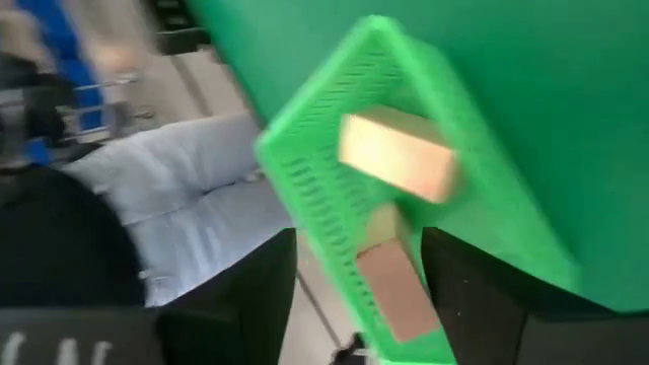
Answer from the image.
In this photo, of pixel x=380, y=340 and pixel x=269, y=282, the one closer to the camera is pixel x=269, y=282.
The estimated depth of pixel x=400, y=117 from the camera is 16.8cm.
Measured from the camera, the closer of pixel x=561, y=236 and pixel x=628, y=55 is pixel x=628, y=55.
